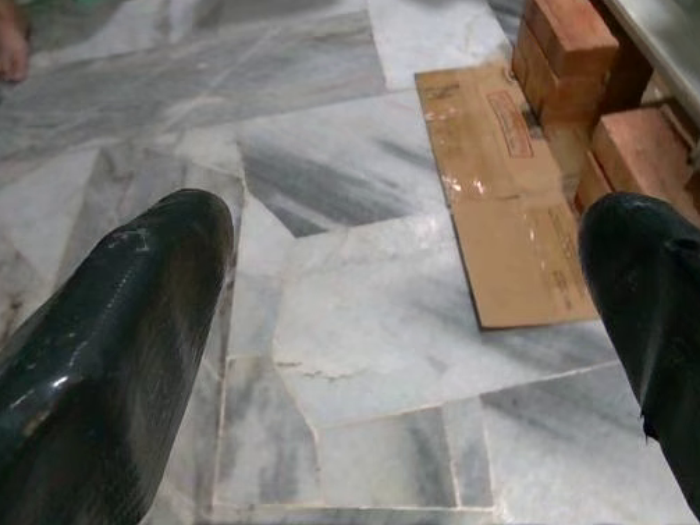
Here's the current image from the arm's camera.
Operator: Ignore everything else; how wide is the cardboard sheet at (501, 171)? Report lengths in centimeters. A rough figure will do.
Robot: About 21 cm across.
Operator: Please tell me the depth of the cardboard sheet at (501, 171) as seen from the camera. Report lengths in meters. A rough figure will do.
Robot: Somewhere near 1.02 m.
